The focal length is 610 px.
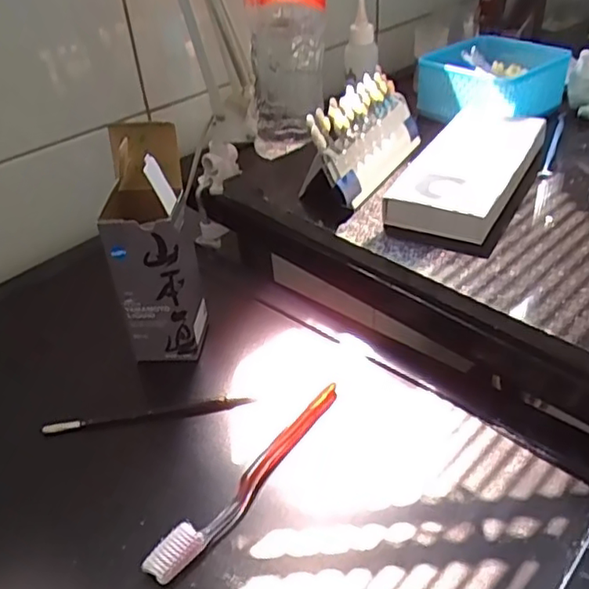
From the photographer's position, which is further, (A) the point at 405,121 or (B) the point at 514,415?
(A) the point at 405,121

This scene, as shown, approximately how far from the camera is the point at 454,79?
2.155 feet

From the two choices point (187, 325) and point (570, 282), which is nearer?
point (570, 282)

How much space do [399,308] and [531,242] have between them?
118 mm

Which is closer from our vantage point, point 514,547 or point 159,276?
point 514,547

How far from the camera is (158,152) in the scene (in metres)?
0.471

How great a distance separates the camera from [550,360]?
41.6cm

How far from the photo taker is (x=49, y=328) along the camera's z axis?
0.640m

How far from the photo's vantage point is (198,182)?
0.649 meters

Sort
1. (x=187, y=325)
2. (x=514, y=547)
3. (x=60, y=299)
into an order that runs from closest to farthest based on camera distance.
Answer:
(x=514, y=547)
(x=187, y=325)
(x=60, y=299)

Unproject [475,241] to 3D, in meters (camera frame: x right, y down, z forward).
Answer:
(0.149, -0.043, 0.498)

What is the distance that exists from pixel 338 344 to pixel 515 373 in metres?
0.147

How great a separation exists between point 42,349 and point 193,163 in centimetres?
25.4

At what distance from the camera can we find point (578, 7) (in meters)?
1.044

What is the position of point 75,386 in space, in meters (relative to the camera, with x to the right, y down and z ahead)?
(-0.239, 0.100, 0.663)

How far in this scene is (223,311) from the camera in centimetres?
56.6

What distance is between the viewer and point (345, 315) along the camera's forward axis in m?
0.545

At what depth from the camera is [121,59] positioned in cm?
65.8

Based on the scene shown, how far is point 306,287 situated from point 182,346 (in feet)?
0.443

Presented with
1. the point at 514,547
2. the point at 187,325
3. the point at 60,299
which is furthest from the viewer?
the point at 60,299

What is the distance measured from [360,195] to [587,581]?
35.5 cm

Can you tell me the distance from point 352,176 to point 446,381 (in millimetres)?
206

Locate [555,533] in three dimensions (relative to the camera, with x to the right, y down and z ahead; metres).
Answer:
(0.160, 0.146, 0.372)
